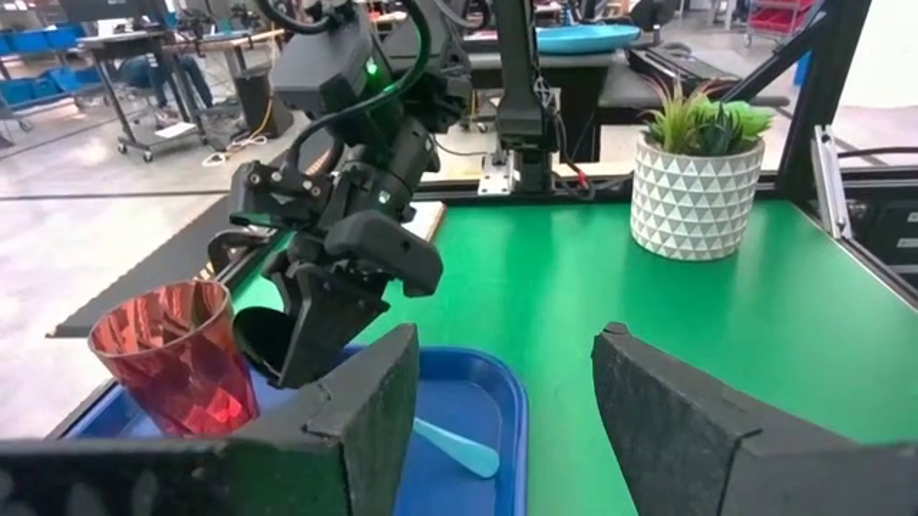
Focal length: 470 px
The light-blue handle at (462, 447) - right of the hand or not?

Nope.

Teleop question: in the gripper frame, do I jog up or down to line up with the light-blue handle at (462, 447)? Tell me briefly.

Move down.

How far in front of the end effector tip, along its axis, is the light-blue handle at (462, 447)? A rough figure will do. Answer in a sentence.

Along where the gripper points, the separation between its tips and the light-blue handle at (462, 447) is 7 in.

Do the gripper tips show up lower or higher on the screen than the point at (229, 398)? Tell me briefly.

In the shot, the gripper tips appear higher than the point at (229, 398).

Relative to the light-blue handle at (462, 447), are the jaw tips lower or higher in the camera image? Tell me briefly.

The jaw tips are higher in the camera image.

